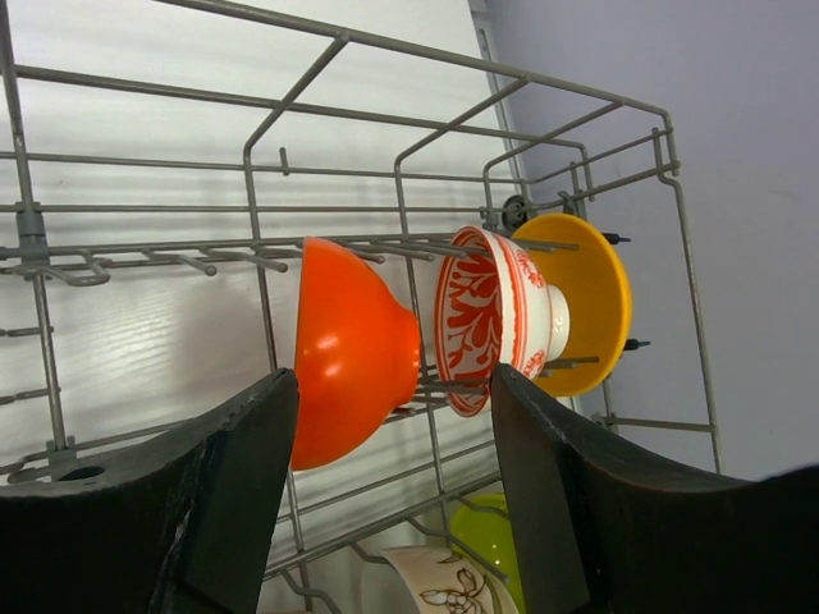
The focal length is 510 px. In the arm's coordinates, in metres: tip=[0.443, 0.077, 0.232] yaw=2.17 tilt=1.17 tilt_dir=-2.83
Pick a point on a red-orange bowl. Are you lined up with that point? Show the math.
Red-orange bowl: pixel (352, 365)
Spot straight below the gripper: (311, 387)
Offset right in the picture: about 0.018 m
Offset up in the picture: about 0.010 m
Picture right, in the arm's axes = (cos(yaw), sin(yaw)) = (cos(2.17), sin(2.17)) = (-0.564, 0.826)
Picture up, in the arm's axes = (-sin(yaw), cos(yaw)) = (-0.826, -0.564)
Move = offset right * picture right + offset up * picture up = 0.018 * (-0.564, 0.826) + 0.010 * (-0.826, -0.564) = (-0.018, 0.009) m
New position = tip + move = (0.443, 0.077) + (-0.018, 0.009) = (0.425, 0.086) m
Distance to move = sqrt((-0.018)^2 + 0.009^2) = 0.02012 m
Lined up (within 0.02 m)? 0.02012 >= 0.02, so no
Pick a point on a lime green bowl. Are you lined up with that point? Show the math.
Lime green bowl: pixel (493, 530)
Spot straight below the gripper: (311, 387)
Offset right in the picture: about 0.171 m
Offset up in the picture: about -0.089 m
Picture right, in the arm's axes = (cos(yaw), sin(yaw)) = (cos(2.17), sin(2.17)) = (-0.564, 0.826)
Picture up, in the arm's axes = (-sin(yaw), cos(yaw)) = (-0.826, -0.564)
Move = offset right * picture right + offset up * picture up = 0.171 * (-0.564, 0.826) + (-0.089) * (-0.826, -0.564) = (-0.023, 0.191) m
New position = tip + move = (0.443, 0.077) + (-0.023, 0.191) = (0.420, 0.268) m
Distance to move = sqrt((-0.023)^2 + 0.191^2) = 0.192 m
Lined up (within 0.02 m)? 0.192 >= 0.02, so no
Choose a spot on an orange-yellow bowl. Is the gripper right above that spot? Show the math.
Orange-yellow bowl: pixel (589, 301)
Spot straight below the gripper: (311, 387)
Offset right in the picture: about 0.190 m
Offset up in the picture: about 0.059 m
Picture right, in the arm's axes = (cos(yaw), sin(yaw)) = (cos(2.17), sin(2.17)) = (-0.564, 0.826)
Picture up, in the arm's axes = (-sin(yaw), cos(yaw)) = (-0.826, -0.564)
Move = offset right * picture right + offset up * picture up = 0.190 * (-0.564, 0.826) + 0.059 * (-0.826, -0.564) = (-0.156, 0.124) m
New position = tip + move = (0.443, 0.077) + (-0.156, 0.124) = (0.287, 0.201) m
Distance to move = sqrt((-0.156)^2 + 0.124^2) = 0.199 m
Lined up (within 0.02 m)? 0.199 >= 0.02, so no
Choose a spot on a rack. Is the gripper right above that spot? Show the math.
Rack: pixel (339, 39)
Spot straight below the gripper: (311, 387)
Offset right in the picture: about -0.007 m, ignoring height (the point only appears right of the landing spot because of the viewpoint)
Offset up in the picture: about 0.133 m
Picture right, in the arm's axes = (cos(yaw), sin(yaw)) = (cos(2.17), sin(2.17)) = (-0.564, 0.826)
Picture up, in the arm's axes = (-sin(yaw), cos(yaw)) = (-0.826, -0.564)
Move = offset right * picture right + offset up * picture up = -0.007 * (-0.564, 0.826) + 0.133 * (-0.826, -0.564) = (-0.106, -0.081) m
New position = tip + move = (0.443, 0.077) + (-0.106, -0.081) = (0.337, -0.004) m
Distance to move = sqrt((-0.106)^2 + (-0.081)^2) = 0.133 m
Lined up (within 0.02 m)? 0.133 >= 0.02, so no
